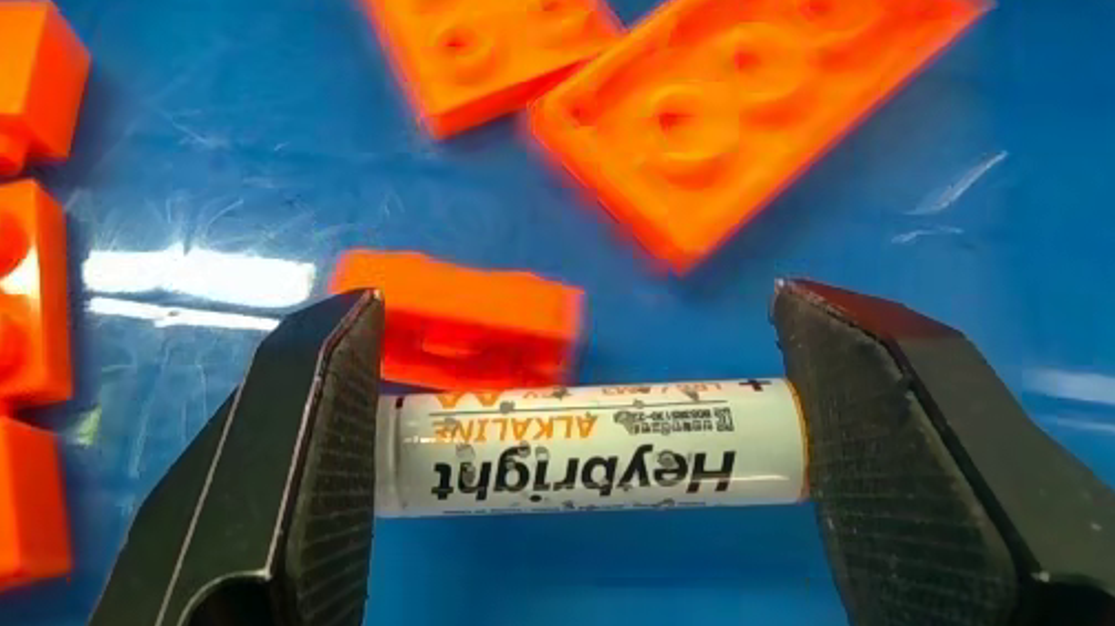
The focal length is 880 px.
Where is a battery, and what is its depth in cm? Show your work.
Pixel: (587, 445)
Edge pixels: (589, 388), (593, 510)
Size in the image = √((593 - 589)² + (510 - 388)²) = 122 px
Physical size ≈ 1.4 cm
Distance from the camera = focal length × physical size / size in the image = 880 × 1.4 / 122 = 10.1 cm
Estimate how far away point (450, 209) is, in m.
0.134
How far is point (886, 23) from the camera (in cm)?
14.2
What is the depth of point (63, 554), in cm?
11.3
